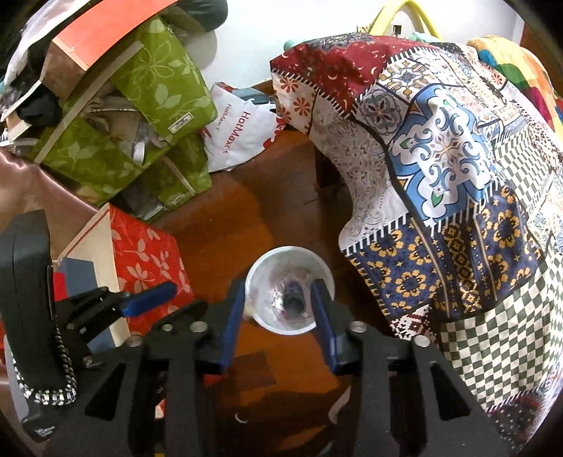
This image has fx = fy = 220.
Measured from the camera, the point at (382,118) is 21.0 centimeters away.
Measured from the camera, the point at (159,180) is 62.5 centimeters away.
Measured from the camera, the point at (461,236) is 17.0 centimeters away.
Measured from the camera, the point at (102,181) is 41.4 centimeters away.
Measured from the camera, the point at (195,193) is 75.6 centimeters away.
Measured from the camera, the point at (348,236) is 25.3 centimeters away.
